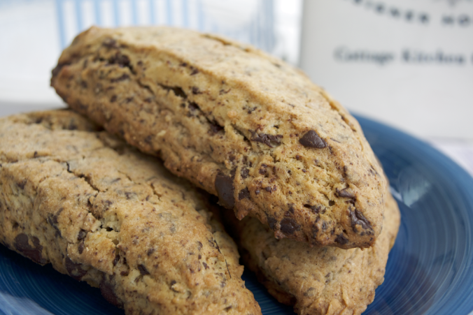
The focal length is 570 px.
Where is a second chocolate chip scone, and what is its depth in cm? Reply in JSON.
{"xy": [233, 128], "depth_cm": 15.7}
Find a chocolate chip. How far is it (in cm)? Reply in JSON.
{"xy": [224, 191], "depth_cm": 15.4}
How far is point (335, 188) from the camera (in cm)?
14.6
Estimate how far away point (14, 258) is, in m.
0.165
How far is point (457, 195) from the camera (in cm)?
19.0
